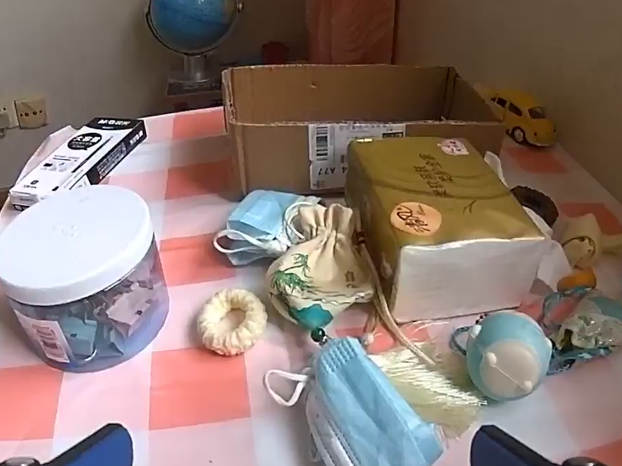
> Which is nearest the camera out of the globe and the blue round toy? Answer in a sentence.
The blue round toy is closer to the camera.
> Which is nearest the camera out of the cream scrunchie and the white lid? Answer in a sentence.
The white lid is closer to the camera.
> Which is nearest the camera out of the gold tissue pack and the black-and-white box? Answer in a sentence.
The gold tissue pack is closer to the camera.
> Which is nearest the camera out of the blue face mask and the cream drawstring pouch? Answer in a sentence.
The blue face mask is closer to the camera.
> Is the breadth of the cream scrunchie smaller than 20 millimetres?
No
